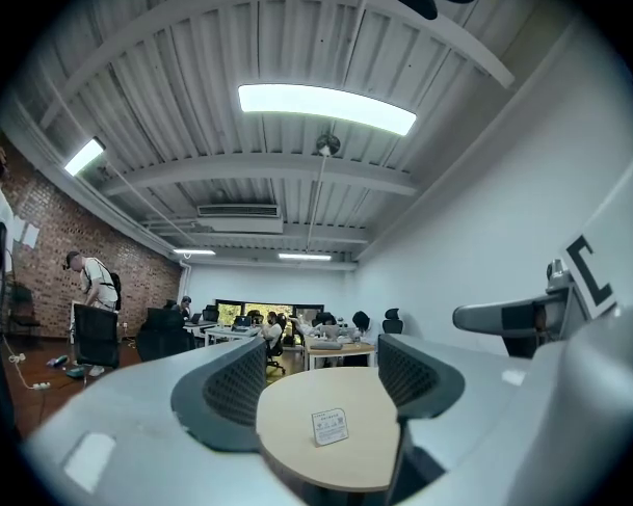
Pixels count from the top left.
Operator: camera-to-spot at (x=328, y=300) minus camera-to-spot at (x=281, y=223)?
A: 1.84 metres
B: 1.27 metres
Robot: A
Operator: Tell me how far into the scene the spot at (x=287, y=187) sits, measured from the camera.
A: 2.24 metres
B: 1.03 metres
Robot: A
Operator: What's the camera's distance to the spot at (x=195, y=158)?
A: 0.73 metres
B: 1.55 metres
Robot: B
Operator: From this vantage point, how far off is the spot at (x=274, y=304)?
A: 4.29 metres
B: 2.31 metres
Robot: A
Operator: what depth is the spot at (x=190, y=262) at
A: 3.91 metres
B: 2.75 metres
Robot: A
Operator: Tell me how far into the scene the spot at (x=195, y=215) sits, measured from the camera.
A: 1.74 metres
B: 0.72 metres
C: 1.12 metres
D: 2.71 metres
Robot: D
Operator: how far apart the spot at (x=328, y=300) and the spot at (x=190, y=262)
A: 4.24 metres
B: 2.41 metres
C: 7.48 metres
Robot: A
